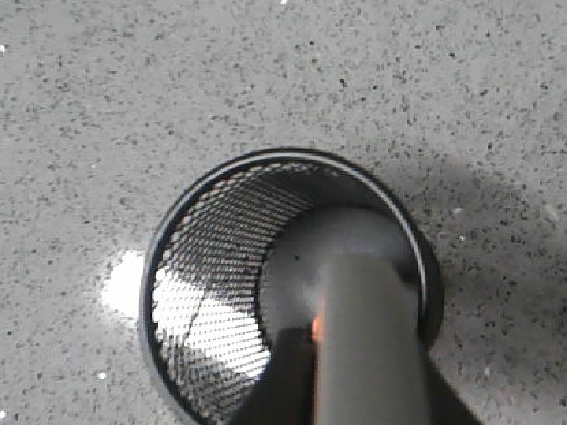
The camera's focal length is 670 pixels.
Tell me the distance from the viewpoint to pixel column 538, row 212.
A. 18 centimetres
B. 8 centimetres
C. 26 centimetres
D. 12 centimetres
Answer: C
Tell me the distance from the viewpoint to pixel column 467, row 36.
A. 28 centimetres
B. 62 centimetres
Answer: A
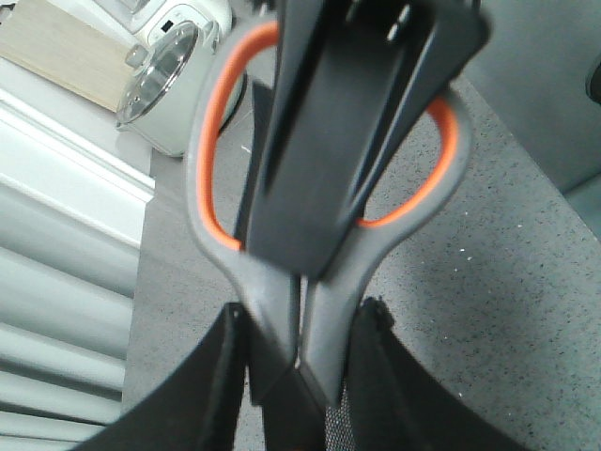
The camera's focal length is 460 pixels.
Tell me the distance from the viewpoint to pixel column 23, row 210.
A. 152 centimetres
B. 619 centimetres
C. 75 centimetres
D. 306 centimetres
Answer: C
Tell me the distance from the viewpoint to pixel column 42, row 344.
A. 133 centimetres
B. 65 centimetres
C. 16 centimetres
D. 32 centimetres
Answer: B
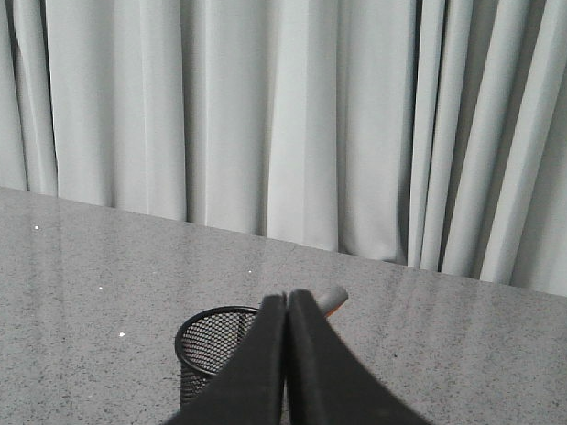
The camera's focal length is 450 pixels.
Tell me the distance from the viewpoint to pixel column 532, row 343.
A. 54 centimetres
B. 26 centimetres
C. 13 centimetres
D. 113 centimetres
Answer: A
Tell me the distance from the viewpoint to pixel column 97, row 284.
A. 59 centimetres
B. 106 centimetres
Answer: A
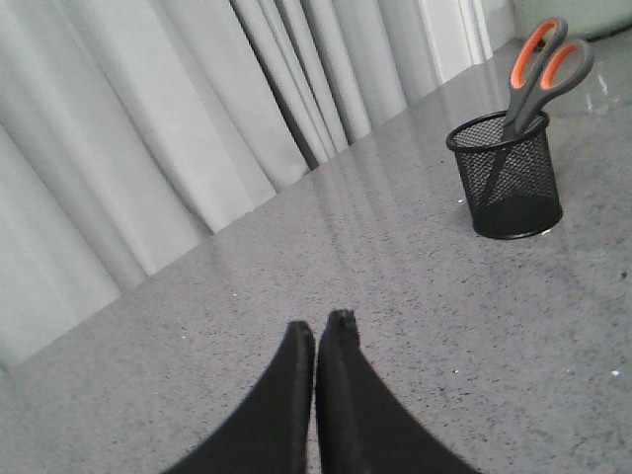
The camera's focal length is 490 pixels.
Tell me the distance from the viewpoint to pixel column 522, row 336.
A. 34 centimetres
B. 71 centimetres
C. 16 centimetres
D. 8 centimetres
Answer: A
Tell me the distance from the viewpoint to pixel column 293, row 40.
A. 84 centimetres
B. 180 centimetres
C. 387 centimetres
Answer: A
